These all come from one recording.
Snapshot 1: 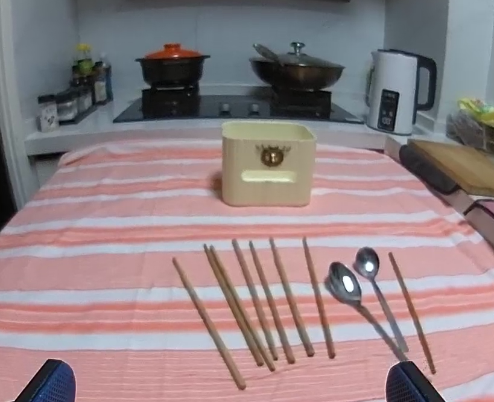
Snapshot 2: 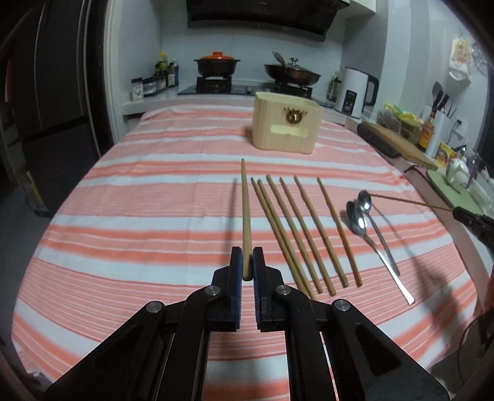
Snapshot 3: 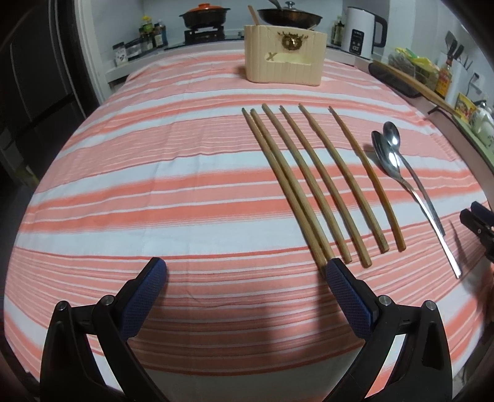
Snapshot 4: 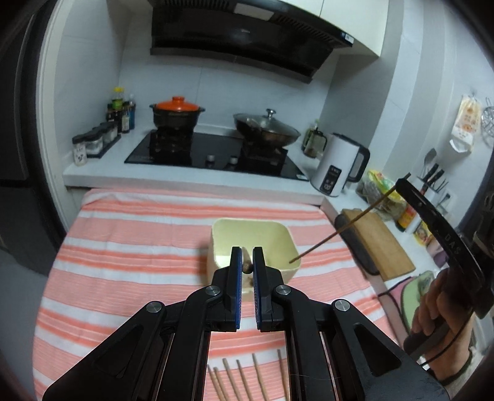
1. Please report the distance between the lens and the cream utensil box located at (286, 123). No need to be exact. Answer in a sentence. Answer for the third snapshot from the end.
The camera is 41 cm from the cream utensil box located at (286, 123).
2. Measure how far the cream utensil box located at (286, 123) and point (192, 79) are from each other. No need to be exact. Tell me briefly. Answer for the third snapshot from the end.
About 104 cm, straight-line.
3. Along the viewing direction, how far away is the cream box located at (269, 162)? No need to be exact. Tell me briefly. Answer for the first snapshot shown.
Looks like 63 cm.
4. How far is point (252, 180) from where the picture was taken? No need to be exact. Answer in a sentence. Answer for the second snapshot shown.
The depth is 34 cm.
